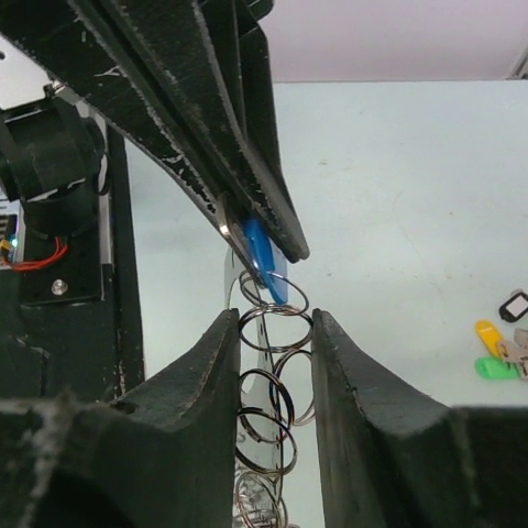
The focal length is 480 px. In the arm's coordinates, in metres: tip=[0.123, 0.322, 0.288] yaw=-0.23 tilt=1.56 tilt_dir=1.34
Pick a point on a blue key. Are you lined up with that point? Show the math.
Blue key: pixel (259, 248)
Where the gripper would land if it went straight down: (234, 508)
Gap right in the image ≈ -0.008 m (measured in the arm's xy plane; from this camera angle, the point appears right of the landing spot)
Gap up in the image ≈ 0.005 m
Image right, in the arm's axes = (cos(yaw), sin(yaw)) = (cos(-0.23), sin(-0.23)) = (0.974, -0.228)
Image up, in the arm's axes = (-sin(yaw), cos(yaw)) = (0.228, 0.974)
Move = gap right × image right + gap up × image up = -0.008 × (0.974, -0.228) + 0.005 × (0.228, 0.974) = (-0.007, 0.007) m
Goal = tip + move = (0.123, 0.322) + (-0.007, 0.007) = (0.116, 0.329) m
Length of the move = √((-0.007)² + 0.007²) = 0.010 m
Lined up (within 0.02 m)? 0.010 < 0.02, so yes
